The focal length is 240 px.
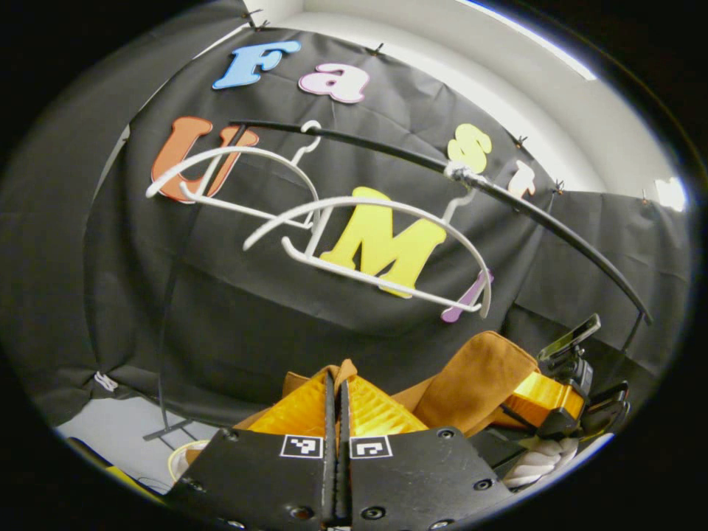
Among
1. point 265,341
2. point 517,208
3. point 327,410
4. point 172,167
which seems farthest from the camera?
point 265,341

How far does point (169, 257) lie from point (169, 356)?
0.452 meters

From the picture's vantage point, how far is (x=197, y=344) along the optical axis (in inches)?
24.96

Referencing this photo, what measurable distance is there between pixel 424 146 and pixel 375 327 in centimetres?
69.4

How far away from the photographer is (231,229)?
1.858 feet

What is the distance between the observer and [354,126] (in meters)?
0.587

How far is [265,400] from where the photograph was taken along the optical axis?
0.775 meters

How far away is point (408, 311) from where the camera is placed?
2.499ft

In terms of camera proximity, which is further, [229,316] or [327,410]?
[229,316]

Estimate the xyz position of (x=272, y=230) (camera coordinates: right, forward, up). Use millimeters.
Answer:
(-216, 595, 107)

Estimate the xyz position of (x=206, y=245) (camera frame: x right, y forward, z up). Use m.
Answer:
(-0.404, 0.558, 0.066)

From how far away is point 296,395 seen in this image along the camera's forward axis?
9.8cm

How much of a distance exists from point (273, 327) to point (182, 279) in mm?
329

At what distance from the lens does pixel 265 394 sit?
0.761 m

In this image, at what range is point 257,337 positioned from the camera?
0.671 m

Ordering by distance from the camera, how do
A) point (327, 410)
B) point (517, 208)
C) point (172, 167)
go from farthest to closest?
point (172, 167)
point (517, 208)
point (327, 410)

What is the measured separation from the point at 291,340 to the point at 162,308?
1.522ft

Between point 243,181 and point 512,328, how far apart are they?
1.134m

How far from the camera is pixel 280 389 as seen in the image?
2.494ft

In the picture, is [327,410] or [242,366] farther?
[242,366]

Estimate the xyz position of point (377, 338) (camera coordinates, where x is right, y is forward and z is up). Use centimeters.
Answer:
(8.1, 76.5, -28.3)

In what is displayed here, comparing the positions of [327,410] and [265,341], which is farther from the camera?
[265,341]
